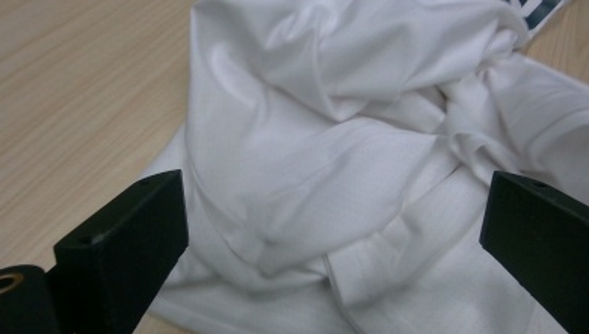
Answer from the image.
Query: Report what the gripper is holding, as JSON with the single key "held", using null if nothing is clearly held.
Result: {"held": null}
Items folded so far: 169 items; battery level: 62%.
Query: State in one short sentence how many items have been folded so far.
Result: So far, 169 items have been folded.
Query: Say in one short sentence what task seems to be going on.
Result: The gripper seems to be handling a piece of cloth on a table, perhaps to fold or pick it up.
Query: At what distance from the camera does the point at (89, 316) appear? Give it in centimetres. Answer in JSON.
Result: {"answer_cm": 6.3}
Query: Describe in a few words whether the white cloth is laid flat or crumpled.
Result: crumpled and bunched up
